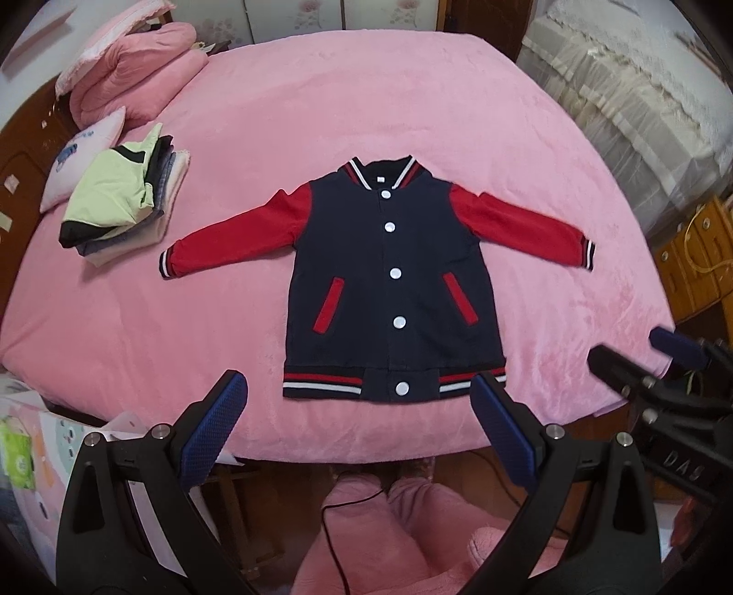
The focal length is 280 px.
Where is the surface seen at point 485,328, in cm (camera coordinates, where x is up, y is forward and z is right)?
(-5.5, 41.7, 19.5)

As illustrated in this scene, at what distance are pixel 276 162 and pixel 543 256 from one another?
2.004 ft

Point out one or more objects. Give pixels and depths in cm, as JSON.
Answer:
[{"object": "pink blanket", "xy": [412, 92], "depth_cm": 71.1}, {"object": "navy varsity jacket", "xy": [389, 284], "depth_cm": 45.1}]

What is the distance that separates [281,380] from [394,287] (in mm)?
227

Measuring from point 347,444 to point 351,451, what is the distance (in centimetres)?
1.2

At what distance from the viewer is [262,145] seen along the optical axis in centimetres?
61.0

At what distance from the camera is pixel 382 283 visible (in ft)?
1.481

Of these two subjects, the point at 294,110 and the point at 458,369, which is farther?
the point at 294,110

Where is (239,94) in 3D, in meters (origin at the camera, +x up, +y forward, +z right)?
(0.707, 0.746, -0.439)

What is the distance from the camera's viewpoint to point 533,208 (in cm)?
52.5

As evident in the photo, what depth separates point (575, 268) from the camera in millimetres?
468

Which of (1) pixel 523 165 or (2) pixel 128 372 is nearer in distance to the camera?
(2) pixel 128 372

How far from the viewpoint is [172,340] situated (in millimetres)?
423

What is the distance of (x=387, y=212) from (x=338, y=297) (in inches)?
7.35

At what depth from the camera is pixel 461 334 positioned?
41.3 cm

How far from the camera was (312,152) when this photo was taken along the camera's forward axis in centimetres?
59.0

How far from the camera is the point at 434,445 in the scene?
0.368m
